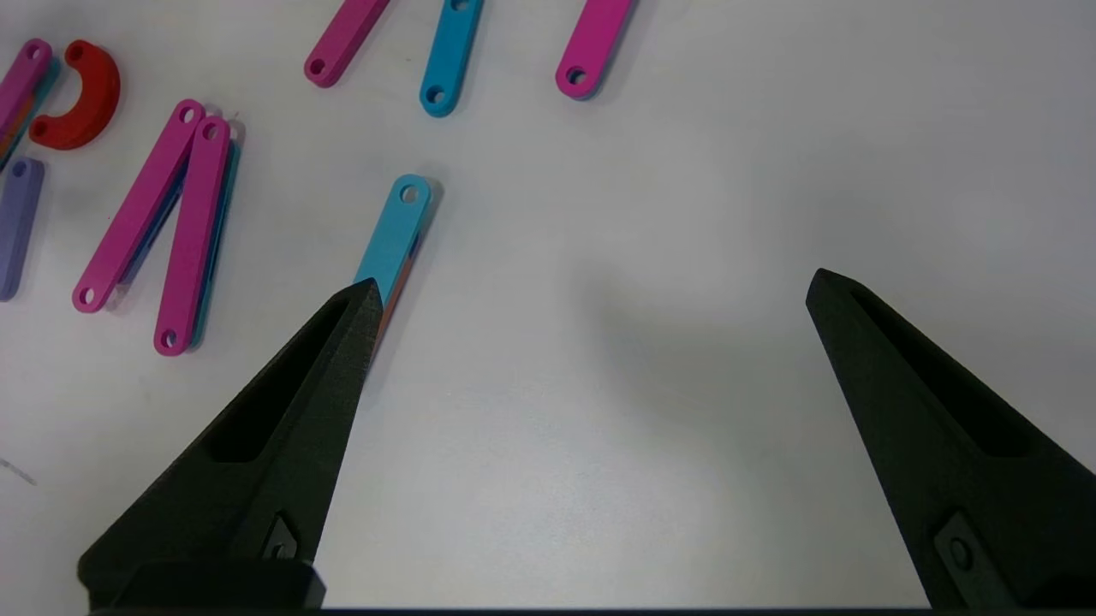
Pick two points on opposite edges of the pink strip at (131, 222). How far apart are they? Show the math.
Real size ~ 12.8 cm
Edges: (82, 311), (198, 103)
Apparent size = sqrt((198 - 82)**2 + (311 - 103)**2) = 238 px
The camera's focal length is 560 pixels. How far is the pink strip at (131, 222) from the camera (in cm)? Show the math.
Distance from the camera = focal length * real size / apparent size = 560 * 12.8 / 238 = 30.1 cm
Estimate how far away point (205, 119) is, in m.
0.297
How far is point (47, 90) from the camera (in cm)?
34.1
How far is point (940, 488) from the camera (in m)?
0.079
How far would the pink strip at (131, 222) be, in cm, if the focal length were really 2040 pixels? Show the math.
Distance from the camera = focal length * real size / apparent size = 2040 * 12.8 / 238 = 109.7 cm
